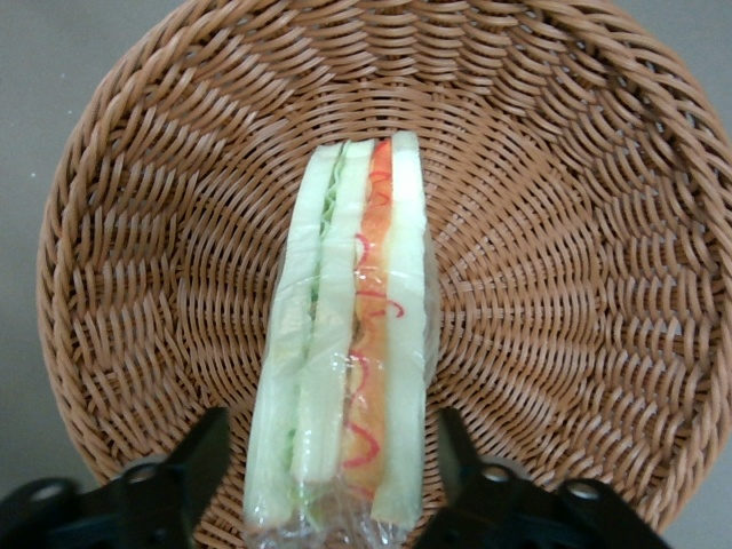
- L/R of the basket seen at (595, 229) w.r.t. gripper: right
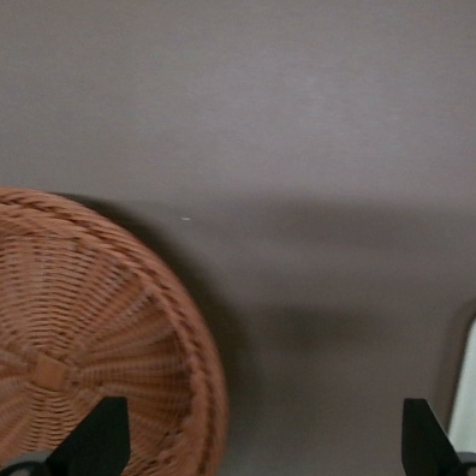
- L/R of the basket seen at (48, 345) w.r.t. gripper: left
